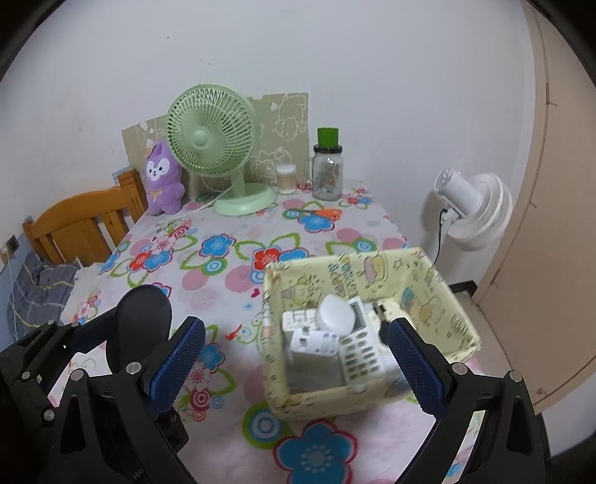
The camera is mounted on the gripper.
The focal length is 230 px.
<question>How far away from the viewer does the point at (383, 102) sit?</question>
<answer>21.0 inches.</answer>
<question>What is the distance between the camera and the point at (200, 119)?</question>
<answer>14.3 inches.</answer>
<question>distance camera the point at (364, 130)</question>
<answer>23.2 inches.</answer>
<question>Between the point at (417, 431) and the point at (318, 84), which is further from where the shot was taken?</question>
<answer>The point at (318, 84).</answer>
<question>How far is the point at (364, 130) to the point at (383, 102)?</question>
<answer>4.4 inches.</answer>
<question>How far into the scene is the point at (456, 137), counting from the camera?</question>
<answer>23.1 inches.</answer>
